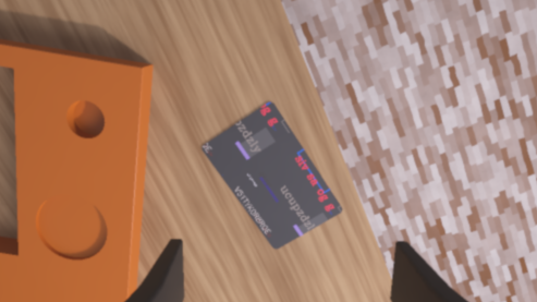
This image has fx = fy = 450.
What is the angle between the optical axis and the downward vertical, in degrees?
15°
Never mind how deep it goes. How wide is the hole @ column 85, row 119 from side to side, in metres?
0.022 m
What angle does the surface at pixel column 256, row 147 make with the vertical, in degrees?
90°
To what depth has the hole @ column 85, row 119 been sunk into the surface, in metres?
0.009 m
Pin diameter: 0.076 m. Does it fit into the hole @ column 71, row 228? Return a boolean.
False
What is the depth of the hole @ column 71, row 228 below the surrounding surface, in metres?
0.004 m
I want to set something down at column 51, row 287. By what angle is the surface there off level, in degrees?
0°
